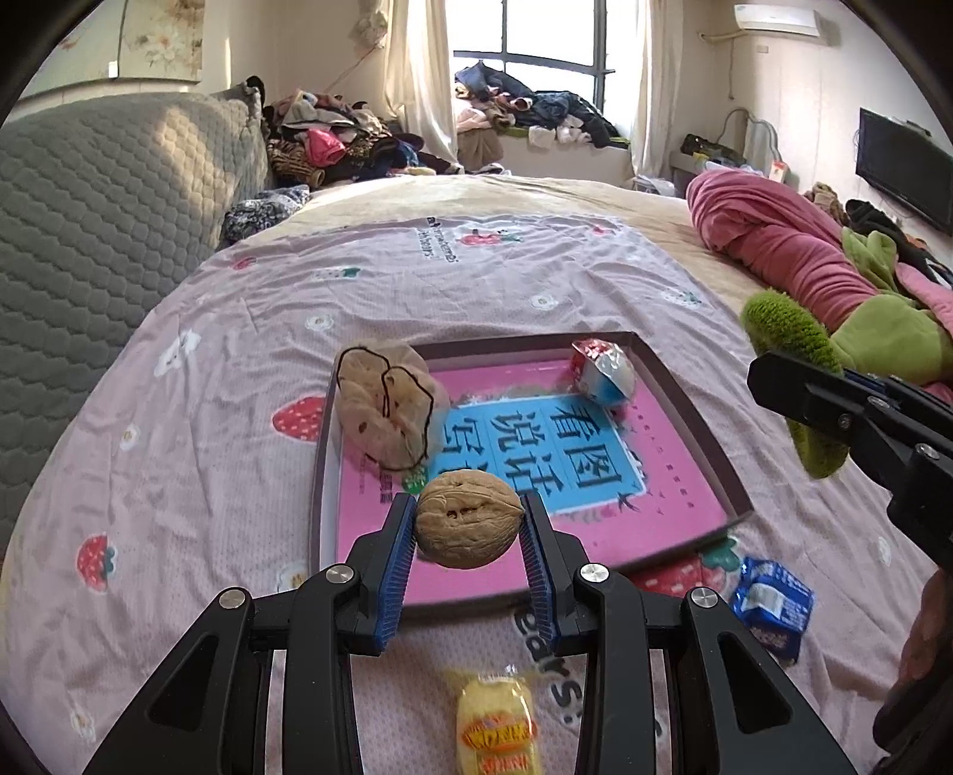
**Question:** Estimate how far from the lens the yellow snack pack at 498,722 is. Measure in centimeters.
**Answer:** About 13 cm

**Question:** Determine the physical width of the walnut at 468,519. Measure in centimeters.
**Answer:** About 3 cm

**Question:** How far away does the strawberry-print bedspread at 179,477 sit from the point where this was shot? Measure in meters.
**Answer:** About 0.25 m

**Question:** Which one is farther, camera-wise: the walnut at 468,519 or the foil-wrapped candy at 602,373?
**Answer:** The foil-wrapped candy

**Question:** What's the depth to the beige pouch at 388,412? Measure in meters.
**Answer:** About 0.27 m

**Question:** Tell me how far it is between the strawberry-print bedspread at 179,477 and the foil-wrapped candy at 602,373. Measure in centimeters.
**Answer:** About 38 cm

